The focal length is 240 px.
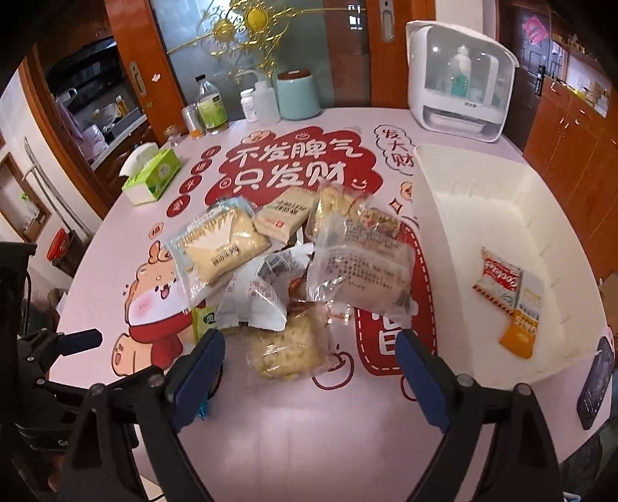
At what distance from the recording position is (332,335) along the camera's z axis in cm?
24.7

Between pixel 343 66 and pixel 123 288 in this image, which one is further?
pixel 343 66

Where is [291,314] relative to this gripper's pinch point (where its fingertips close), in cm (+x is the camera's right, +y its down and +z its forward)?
(-2.0, 1.3, 10.9)

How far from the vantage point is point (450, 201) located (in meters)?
0.33

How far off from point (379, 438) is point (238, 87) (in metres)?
0.88

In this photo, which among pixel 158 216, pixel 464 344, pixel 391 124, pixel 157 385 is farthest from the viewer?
pixel 391 124

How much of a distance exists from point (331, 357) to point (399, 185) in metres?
0.29

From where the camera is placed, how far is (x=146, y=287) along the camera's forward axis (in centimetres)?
31.3

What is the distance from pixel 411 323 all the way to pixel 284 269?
15.2 centimetres

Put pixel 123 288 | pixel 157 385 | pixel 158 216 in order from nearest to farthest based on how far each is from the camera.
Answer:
pixel 157 385 < pixel 123 288 < pixel 158 216

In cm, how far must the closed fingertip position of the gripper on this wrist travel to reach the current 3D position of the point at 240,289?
10.9

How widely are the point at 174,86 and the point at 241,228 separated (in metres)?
0.66

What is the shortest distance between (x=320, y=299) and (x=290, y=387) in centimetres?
9.9

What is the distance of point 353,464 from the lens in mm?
167

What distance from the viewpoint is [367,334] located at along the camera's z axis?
24.1 centimetres

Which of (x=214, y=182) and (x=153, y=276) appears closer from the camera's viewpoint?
(x=153, y=276)

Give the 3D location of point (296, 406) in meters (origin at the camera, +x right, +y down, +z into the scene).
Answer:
(-0.013, 0.142, 0.209)

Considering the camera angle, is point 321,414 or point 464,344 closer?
point 464,344

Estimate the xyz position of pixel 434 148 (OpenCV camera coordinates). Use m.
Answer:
(0.181, -0.170, 0.276)

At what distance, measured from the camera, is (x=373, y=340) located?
0.777 feet

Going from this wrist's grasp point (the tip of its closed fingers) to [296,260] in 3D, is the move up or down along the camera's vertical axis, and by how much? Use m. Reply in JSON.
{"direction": "up", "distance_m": 0.043}

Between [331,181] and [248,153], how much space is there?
232 millimetres

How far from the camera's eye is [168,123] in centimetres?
62.6

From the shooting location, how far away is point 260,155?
18.42 inches

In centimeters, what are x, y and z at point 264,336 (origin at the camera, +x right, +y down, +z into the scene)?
(-4.5, 7.0, 22.4)

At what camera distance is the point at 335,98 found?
61.0cm

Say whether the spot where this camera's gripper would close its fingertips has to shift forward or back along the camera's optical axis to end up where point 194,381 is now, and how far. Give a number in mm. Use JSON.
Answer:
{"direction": "back", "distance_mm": 52}
